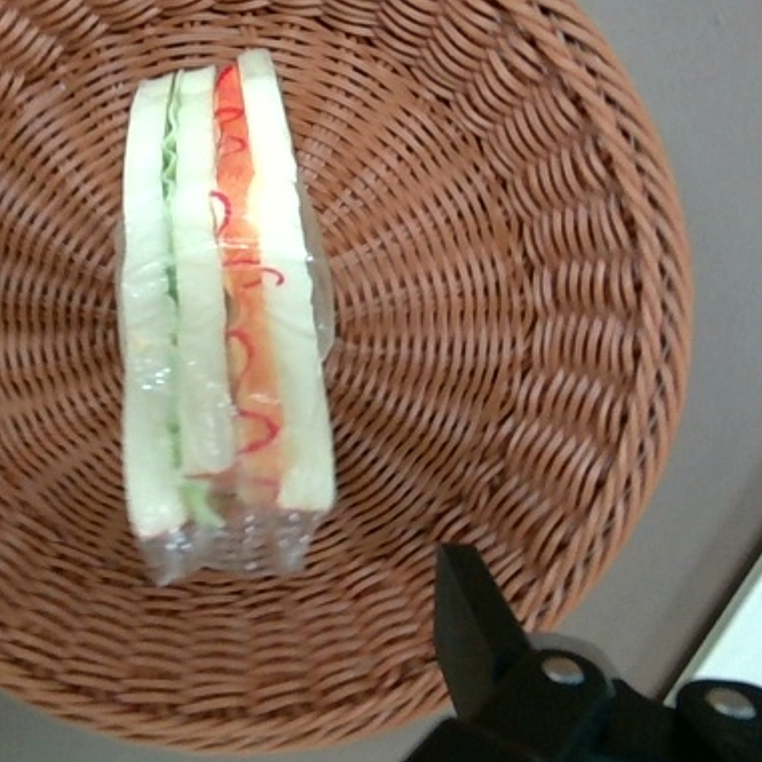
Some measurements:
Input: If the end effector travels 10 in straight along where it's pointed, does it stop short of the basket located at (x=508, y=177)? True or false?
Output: false
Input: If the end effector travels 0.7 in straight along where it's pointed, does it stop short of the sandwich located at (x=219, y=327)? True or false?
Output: true
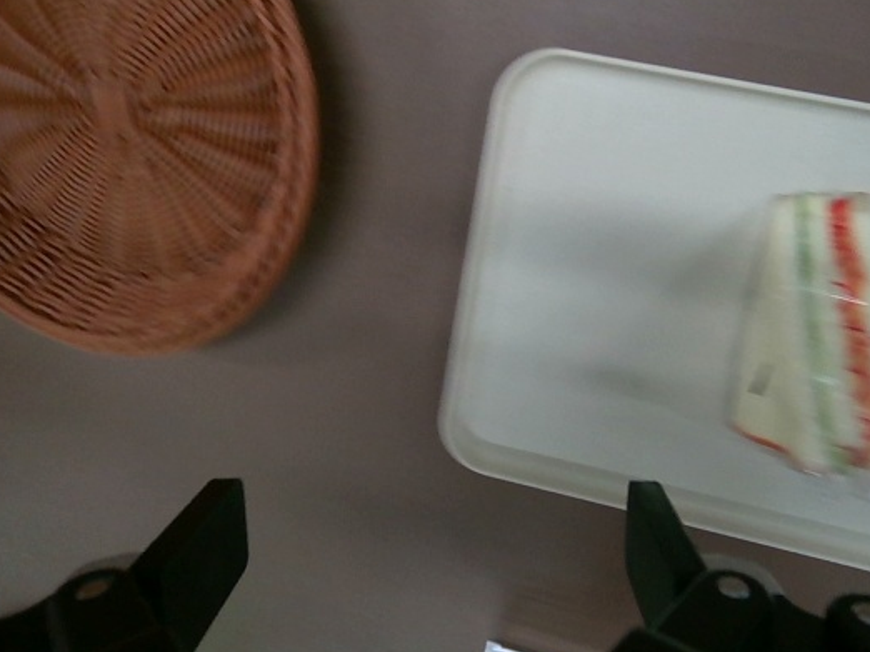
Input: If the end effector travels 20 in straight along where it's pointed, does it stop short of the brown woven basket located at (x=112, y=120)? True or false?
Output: false
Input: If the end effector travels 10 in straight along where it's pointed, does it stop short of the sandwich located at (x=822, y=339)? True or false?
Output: false
